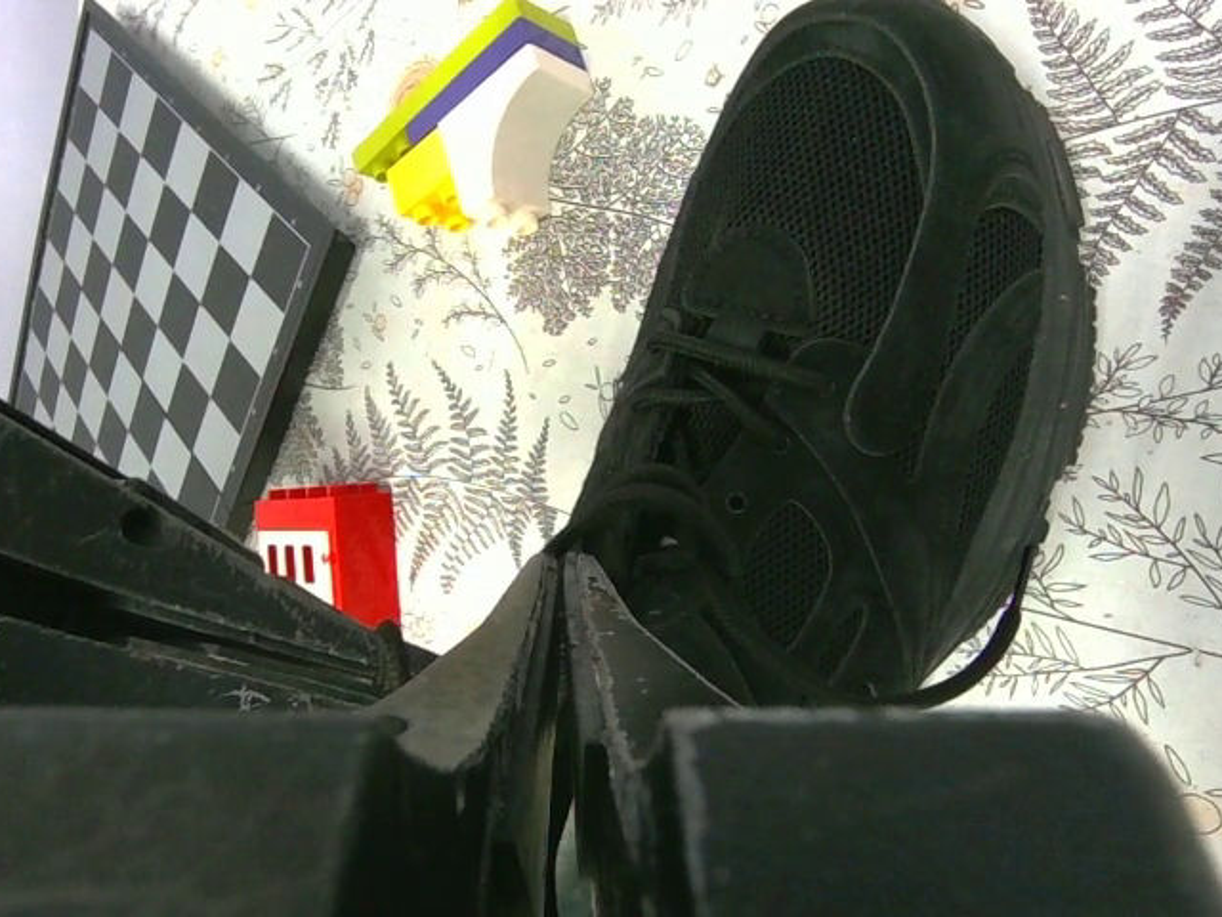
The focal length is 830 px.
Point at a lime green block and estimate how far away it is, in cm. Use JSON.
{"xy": [380, 151], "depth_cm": 32.1}
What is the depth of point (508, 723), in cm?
7.9
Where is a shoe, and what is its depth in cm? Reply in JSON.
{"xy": [835, 447], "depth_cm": 17.4}
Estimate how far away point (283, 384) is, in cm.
39.9
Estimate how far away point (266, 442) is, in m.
0.417
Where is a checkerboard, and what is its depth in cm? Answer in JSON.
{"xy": [189, 258], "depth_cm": 44.1}
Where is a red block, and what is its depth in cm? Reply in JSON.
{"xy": [323, 526], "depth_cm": 35.5}
